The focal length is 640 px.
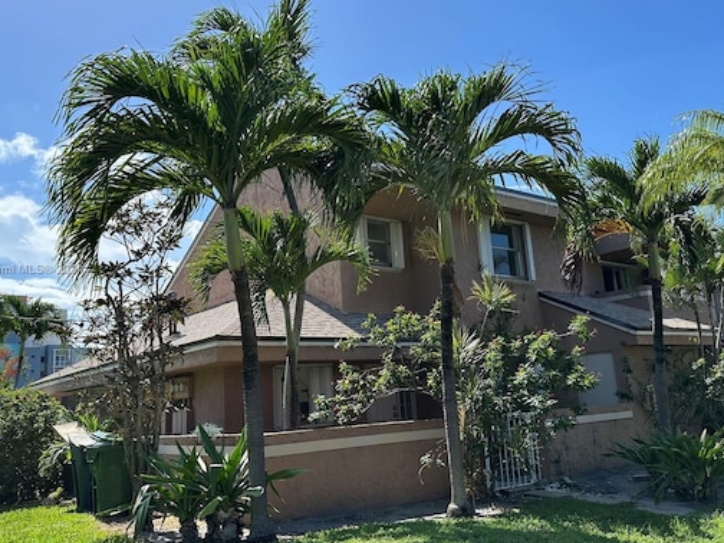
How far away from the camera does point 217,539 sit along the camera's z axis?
7.81m

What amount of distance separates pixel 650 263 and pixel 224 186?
941cm

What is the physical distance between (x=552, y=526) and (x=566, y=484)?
12.3 ft

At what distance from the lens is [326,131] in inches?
324

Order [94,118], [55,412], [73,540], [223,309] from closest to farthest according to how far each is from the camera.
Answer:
[94,118] < [73,540] < [55,412] < [223,309]

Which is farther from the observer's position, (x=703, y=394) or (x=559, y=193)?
(x=703, y=394)

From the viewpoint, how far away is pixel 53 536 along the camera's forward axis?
9325mm

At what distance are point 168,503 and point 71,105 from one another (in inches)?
193

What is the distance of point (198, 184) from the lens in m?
8.46

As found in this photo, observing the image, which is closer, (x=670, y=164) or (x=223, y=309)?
(x=670, y=164)

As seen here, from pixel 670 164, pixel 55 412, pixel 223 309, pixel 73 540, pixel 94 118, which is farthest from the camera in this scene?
pixel 223 309

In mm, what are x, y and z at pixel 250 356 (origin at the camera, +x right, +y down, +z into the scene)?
(-1386, 1063, 7907)

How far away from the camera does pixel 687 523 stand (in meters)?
8.60

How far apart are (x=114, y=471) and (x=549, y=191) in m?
8.14

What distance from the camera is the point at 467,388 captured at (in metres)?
10.4

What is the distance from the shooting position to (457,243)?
16619 millimetres

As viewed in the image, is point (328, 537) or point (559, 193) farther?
point (559, 193)

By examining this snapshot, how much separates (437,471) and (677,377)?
7.05m

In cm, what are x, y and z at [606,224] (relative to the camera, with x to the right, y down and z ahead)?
(561, -107, 1458)

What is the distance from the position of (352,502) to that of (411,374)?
7.68ft

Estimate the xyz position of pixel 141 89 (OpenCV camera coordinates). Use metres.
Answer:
(-2.49, -2.05, 7.16)

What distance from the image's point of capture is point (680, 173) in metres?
10.9

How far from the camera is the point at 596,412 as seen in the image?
1358 centimetres
